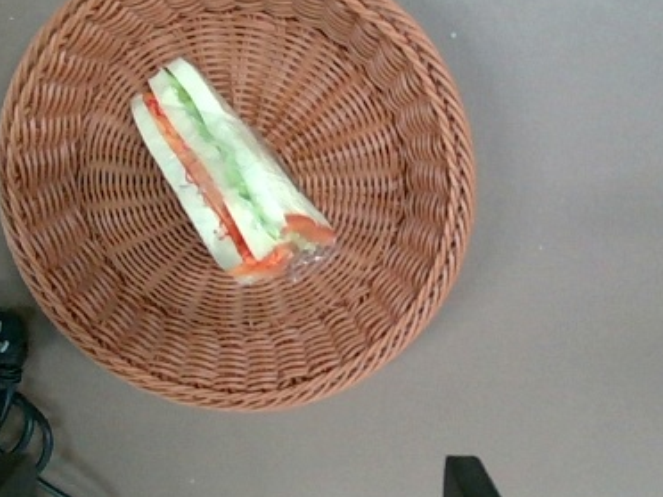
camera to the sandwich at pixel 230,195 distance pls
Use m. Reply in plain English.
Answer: In this image, the depth of the sandwich at pixel 230,195 is roughly 0.365 m.
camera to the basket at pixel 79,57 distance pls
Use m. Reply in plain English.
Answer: In this image, the depth of the basket at pixel 79,57 is roughly 0.416 m.
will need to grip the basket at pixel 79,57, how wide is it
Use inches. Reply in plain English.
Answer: The estimated width of the basket at pixel 79,57 is 11.3 in.
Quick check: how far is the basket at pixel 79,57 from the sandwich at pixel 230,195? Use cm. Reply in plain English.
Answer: The actual distance between the basket at pixel 79,57 and the sandwich at pixel 230,195 is close to 13.9 cm.
